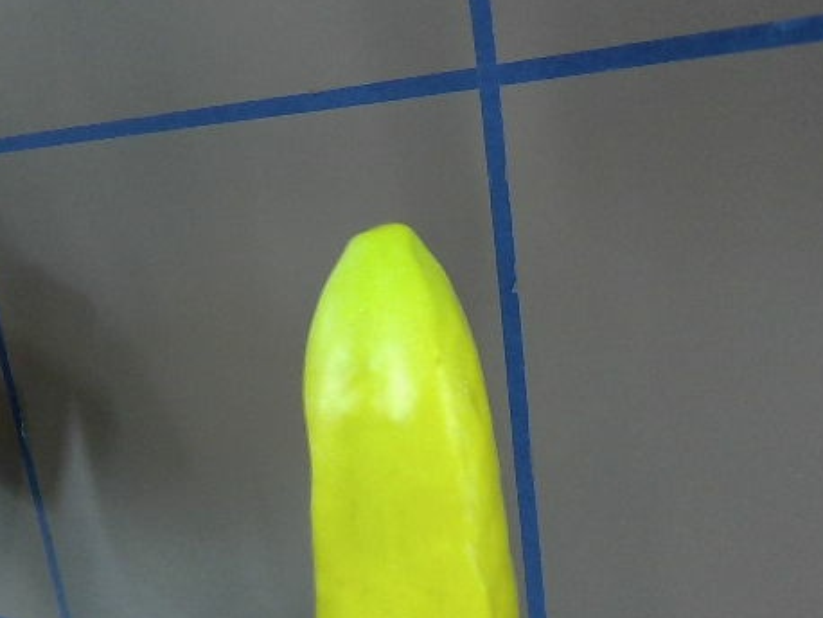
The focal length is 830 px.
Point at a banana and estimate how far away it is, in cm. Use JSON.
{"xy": [417, 599], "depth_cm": 13.5}
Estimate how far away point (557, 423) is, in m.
0.418
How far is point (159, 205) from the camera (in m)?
0.510
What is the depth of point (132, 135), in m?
0.505
